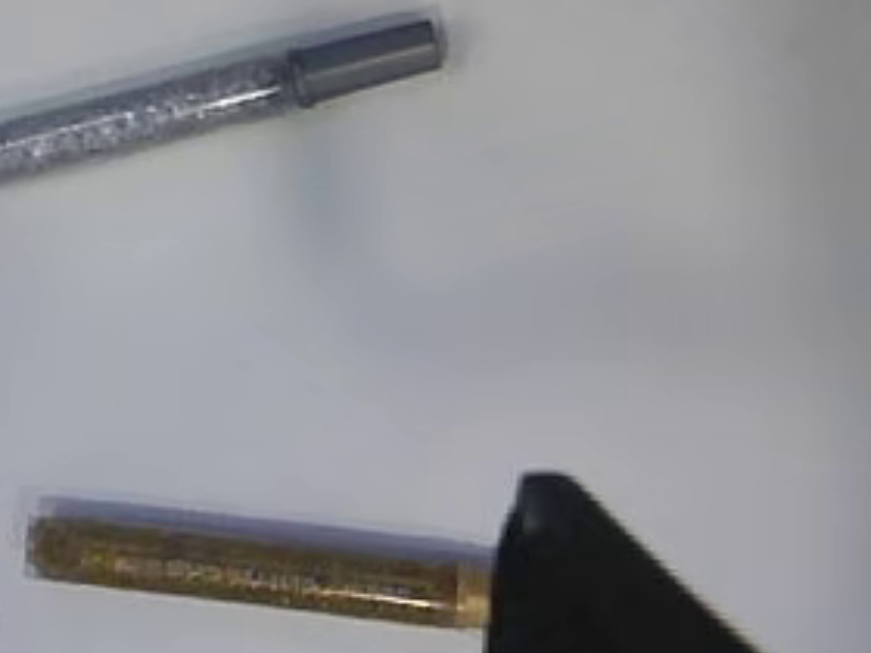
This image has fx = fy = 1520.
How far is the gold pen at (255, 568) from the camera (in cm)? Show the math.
True size ≈ 1.9 cm
Opposite edges: (251, 604), (261, 521)
Apparent size = √((261 − 251)² + (604 − 521)²) = 84 px
Depth = focal length × true size ÷ apparent size = 1520 × 1.9 ÷ 84 = 34.4 cm
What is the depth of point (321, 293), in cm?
34.8
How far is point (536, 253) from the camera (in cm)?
33.9
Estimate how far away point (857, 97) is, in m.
0.325
